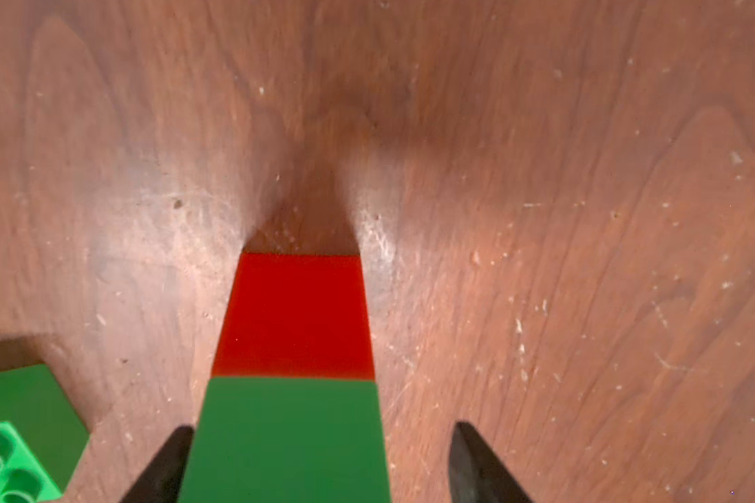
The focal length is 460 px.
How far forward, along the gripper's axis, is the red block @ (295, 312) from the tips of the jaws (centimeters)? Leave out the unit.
1.6
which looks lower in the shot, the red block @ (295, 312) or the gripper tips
the gripper tips
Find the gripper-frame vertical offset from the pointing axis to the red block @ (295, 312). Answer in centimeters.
up by 2.0
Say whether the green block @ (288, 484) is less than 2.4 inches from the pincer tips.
yes
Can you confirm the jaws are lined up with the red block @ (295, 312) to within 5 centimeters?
yes
